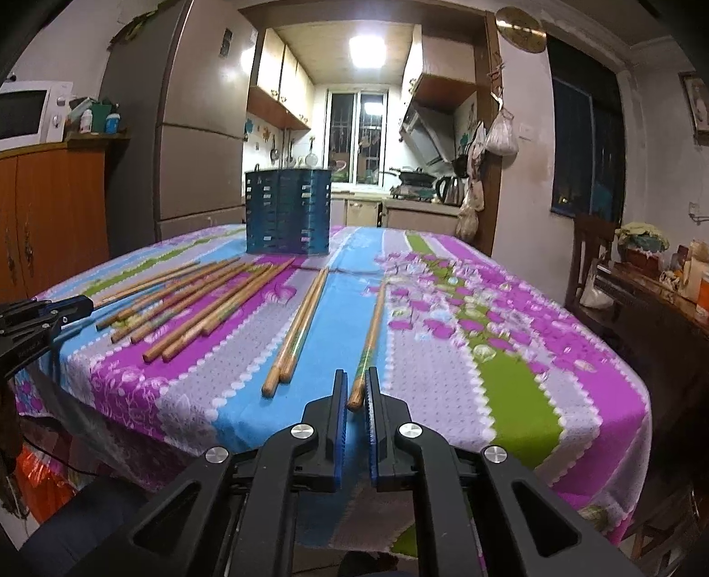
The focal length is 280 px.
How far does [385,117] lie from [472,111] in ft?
6.432

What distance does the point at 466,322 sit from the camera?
22.7cm

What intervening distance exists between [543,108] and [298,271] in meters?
1.689

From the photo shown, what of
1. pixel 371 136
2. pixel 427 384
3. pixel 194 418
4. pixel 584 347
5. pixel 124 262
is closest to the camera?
pixel 194 418

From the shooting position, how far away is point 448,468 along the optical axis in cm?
5.9

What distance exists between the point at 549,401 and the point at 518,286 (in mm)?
253

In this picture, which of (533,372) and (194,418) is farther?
(533,372)

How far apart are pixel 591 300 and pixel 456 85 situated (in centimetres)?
159.5

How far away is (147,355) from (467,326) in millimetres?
246

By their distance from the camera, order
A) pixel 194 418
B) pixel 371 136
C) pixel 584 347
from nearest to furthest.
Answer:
pixel 194 418
pixel 584 347
pixel 371 136

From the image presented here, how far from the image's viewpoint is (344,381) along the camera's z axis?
4.55 inches

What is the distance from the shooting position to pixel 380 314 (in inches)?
9.34

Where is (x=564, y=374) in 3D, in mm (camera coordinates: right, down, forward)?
(150, 59, 151)

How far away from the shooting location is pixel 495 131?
112.4 cm

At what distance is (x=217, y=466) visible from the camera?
0.190ft

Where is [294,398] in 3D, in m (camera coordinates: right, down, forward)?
(-0.031, 0.057, 0.135)

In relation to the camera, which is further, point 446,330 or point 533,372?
point 446,330

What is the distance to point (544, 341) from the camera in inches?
7.73

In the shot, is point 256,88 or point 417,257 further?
point 256,88

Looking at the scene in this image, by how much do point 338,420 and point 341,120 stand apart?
12.601 ft

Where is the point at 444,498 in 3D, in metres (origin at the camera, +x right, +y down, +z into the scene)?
(0.021, 0.048, 0.049)

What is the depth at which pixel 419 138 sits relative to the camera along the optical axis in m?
2.374

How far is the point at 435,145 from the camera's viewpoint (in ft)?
6.585
